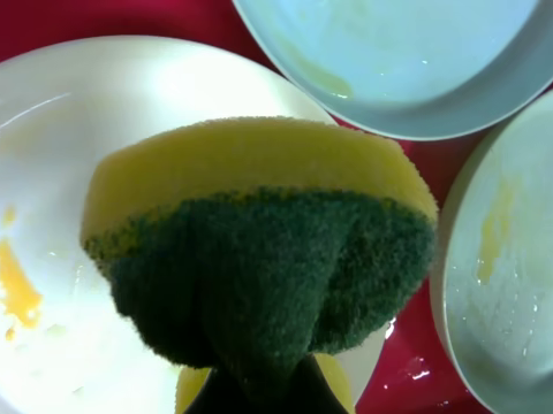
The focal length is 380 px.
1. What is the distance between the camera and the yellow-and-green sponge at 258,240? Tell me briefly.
Close to 0.055 m.
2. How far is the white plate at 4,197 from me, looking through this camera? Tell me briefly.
Depth: 0.129 m.
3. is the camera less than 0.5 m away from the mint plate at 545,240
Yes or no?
yes
